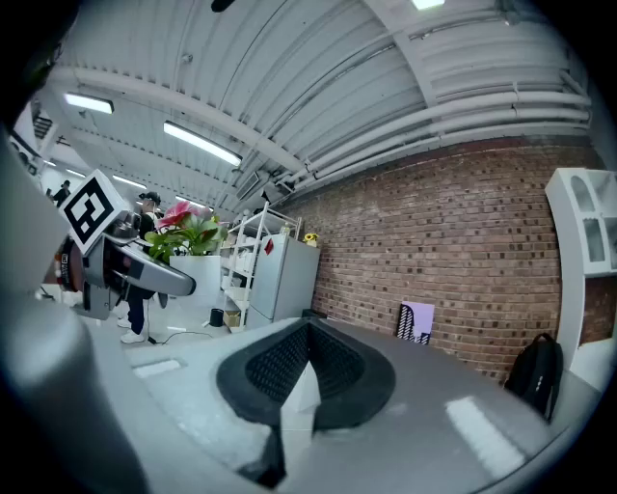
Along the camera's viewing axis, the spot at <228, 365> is 5 centimeters out.
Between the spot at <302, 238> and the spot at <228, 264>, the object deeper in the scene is the spot at <228, 264>.
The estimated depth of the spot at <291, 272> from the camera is 150 centimeters.
